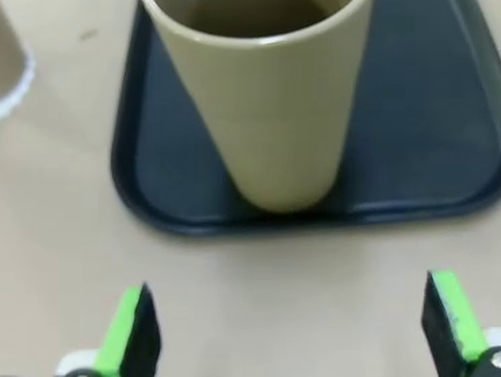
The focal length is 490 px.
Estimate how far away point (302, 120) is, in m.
0.19
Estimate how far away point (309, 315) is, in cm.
25.3
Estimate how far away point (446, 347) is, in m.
0.10
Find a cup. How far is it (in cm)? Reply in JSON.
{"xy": [262, 46], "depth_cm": 14.4}
